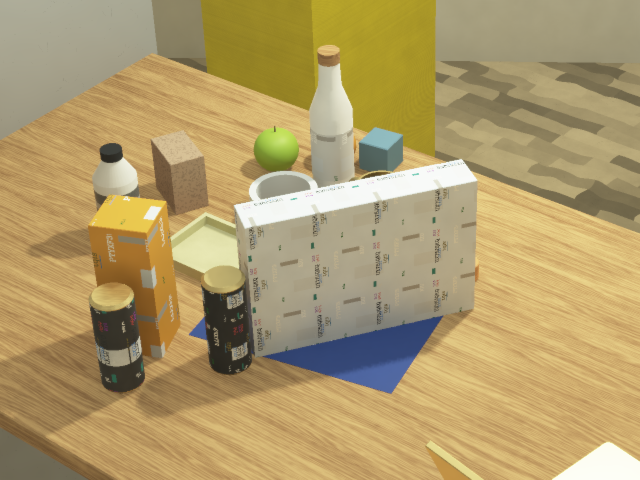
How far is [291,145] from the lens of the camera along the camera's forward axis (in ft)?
7.158

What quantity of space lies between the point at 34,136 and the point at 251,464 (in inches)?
32.32

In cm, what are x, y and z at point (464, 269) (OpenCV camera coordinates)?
(18.1, 3.7, 188.7)

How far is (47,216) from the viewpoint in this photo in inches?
84.24

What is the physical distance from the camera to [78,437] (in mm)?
1760

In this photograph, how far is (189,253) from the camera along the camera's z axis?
204.7 cm

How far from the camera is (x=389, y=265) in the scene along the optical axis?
6.059 ft

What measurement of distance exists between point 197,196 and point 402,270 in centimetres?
39.8

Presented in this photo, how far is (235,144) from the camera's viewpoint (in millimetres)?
2279

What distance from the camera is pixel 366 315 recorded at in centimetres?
188.0

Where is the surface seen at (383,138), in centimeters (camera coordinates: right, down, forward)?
(9.2, -14.7, 218.7)

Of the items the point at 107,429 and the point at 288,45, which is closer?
the point at 107,429

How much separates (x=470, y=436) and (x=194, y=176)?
0.600 metres

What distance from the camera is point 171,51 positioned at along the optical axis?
4481 millimetres

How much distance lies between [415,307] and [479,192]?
12.30 inches

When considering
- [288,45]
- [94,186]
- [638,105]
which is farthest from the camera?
[638,105]

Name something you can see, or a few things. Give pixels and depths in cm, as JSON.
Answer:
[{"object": "can", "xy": [226, 319], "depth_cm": 178.6}]

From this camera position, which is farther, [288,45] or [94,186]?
[288,45]
